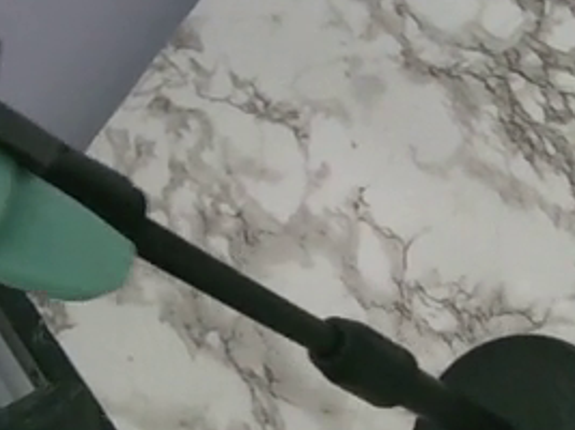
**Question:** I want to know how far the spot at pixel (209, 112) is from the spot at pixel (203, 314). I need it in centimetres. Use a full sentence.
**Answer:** The distance separating the spot at pixel (209, 112) and the spot at pixel (203, 314) is roughly 15.5 cm.

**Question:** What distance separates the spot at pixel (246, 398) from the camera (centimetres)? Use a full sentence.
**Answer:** The camera is separated from the spot at pixel (246, 398) by 50.0 cm.

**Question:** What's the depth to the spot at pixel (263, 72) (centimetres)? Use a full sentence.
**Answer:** The spot at pixel (263, 72) is at a depth of 60.3 cm.

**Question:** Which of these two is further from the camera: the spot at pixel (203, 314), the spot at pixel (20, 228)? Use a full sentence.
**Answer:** Between the spot at pixel (20, 228) and the spot at pixel (203, 314), the one that lies farther from the camera is the spot at pixel (203, 314).

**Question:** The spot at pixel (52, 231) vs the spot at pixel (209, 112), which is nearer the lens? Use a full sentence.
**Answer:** Between the spot at pixel (52, 231) and the spot at pixel (209, 112), the one closer to the camera is the spot at pixel (52, 231).

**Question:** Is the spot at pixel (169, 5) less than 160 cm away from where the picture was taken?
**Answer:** yep

